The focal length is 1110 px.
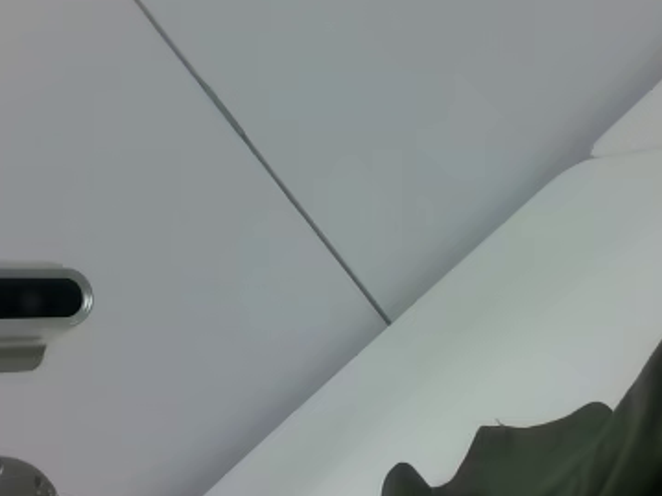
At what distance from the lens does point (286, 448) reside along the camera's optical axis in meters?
0.78

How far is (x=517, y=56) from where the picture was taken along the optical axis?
35.30 inches

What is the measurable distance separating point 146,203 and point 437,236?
0.23 meters

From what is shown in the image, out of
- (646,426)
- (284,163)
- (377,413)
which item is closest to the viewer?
(646,426)

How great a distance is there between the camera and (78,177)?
79.1 centimetres

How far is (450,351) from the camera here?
72.2 cm

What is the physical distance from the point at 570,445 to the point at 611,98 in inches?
18.92

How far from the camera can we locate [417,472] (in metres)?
0.56

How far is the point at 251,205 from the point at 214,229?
3.3 cm

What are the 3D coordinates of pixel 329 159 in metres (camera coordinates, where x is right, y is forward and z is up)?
(-0.001, 0.853, 0.068)

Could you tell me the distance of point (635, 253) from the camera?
655mm

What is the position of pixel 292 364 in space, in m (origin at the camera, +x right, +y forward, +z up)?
(-0.030, 0.856, -0.089)

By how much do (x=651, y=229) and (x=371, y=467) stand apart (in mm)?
218

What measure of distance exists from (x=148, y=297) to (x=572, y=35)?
401mm

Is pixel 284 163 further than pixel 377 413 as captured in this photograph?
Yes

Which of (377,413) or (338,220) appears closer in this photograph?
(377,413)

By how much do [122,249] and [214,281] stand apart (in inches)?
2.86

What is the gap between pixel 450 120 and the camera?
34.75 inches

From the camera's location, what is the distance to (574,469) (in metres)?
0.47

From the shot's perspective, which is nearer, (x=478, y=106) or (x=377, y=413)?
(x=377, y=413)

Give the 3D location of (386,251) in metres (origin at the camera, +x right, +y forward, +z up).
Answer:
(0.043, 0.875, -0.003)

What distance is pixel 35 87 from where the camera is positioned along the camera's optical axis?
776mm

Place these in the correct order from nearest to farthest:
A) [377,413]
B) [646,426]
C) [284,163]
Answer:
[646,426] < [377,413] < [284,163]
